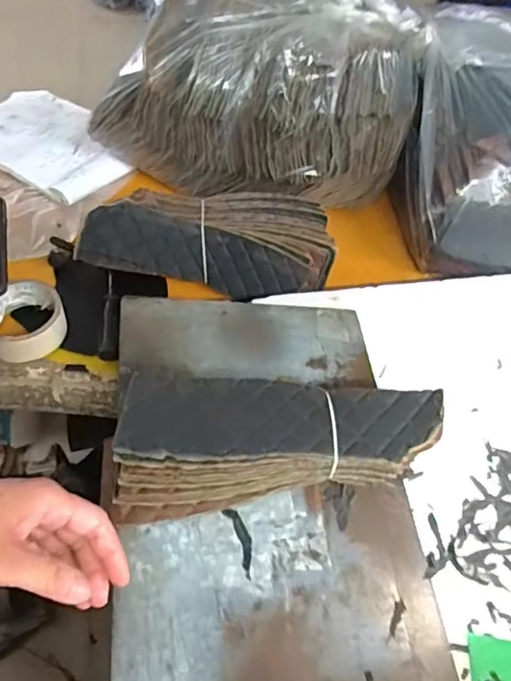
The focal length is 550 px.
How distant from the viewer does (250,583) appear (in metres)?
0.437

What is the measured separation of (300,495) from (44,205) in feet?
1.677

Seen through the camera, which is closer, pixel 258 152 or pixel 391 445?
pixel 391 445

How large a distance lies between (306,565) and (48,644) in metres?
0.818

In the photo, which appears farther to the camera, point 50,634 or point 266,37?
point 50,634

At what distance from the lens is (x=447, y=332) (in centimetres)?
61.4

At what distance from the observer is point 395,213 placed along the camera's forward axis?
0.751m

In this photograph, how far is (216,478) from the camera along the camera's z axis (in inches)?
17.27

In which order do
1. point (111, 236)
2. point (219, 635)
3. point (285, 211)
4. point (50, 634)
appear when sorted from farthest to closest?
point (50, 634) > point (285, 211) > point (111, 236) > point (219, 635)

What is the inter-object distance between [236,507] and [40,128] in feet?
2.172

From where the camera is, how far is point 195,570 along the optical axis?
438 mm

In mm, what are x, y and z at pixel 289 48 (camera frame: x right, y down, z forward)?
(38, -323, 606)

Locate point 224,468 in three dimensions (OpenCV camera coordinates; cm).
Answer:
(-2.5, 10.0, 43.3)

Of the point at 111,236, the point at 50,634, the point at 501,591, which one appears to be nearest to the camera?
the point at 501,591

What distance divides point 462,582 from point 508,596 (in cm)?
3.7

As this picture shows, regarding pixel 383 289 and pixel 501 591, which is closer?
pixel 501 591

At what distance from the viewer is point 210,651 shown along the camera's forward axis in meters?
0.409

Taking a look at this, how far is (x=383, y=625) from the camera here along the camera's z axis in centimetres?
43.4

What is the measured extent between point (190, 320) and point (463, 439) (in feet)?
0.954

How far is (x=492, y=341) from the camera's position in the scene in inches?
24.16

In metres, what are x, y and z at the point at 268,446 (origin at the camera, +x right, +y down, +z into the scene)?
(0.010, 0.084, 0.443)

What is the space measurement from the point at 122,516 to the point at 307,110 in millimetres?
477

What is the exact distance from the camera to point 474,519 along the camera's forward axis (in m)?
0.494
